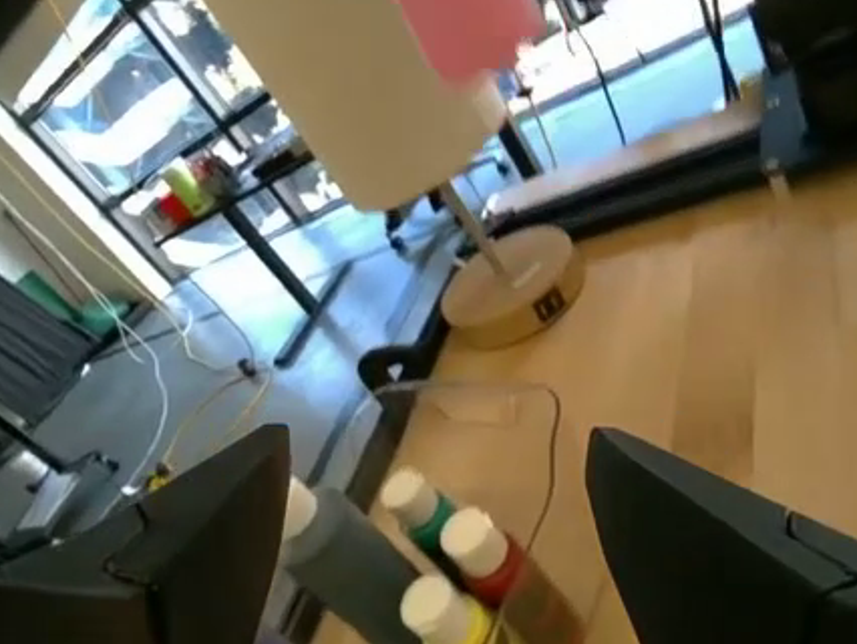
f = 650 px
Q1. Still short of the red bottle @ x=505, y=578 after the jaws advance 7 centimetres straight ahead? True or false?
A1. True.

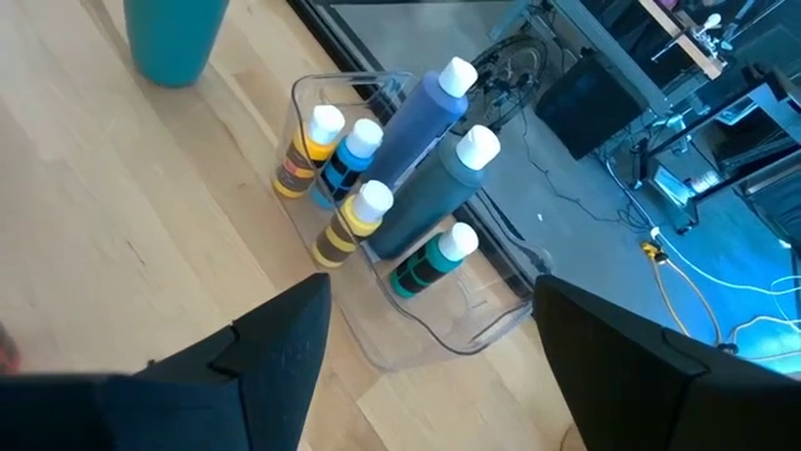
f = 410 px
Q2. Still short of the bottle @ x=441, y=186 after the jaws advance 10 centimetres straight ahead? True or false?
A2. True.

